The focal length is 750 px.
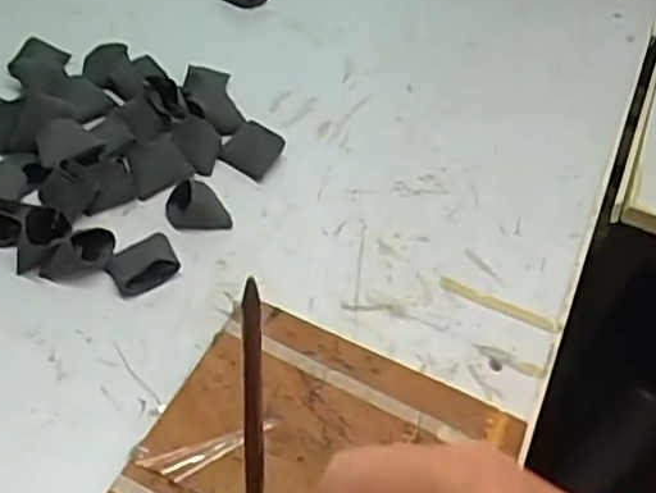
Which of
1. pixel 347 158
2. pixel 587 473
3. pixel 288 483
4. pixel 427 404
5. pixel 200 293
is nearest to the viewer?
pixel 288 483

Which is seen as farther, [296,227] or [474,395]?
[296,227]

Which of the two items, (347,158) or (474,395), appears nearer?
(474,395)

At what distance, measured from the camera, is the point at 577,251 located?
52.6 cm

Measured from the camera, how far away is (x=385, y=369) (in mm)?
435

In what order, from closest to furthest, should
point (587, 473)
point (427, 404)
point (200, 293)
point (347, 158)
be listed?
point (427, 404) → point (200, 293) → point (347, 158) → point (587, 473)

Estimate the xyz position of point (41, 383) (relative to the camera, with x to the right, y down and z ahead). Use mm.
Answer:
(-159, 76, 416)

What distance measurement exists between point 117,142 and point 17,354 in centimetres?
16.9

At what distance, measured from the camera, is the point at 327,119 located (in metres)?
0.585

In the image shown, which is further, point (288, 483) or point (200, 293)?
point (200, 293)

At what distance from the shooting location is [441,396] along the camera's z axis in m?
0.429

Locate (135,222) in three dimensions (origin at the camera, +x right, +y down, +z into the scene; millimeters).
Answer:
(-130, -17, 504)

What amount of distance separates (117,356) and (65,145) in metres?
0.165

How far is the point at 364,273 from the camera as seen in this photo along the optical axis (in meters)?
0.492

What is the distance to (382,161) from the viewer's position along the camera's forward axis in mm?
560

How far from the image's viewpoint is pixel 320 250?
50.5 cm

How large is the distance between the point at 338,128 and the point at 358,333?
19.2cm

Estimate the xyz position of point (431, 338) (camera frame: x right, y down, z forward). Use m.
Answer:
(0.063, 0.056, 0.467)

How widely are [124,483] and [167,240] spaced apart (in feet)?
0.549

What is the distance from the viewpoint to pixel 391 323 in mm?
471

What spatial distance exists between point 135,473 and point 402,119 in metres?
0.343

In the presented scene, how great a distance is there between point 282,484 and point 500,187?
28.4 cm

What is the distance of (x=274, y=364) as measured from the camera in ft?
1.407
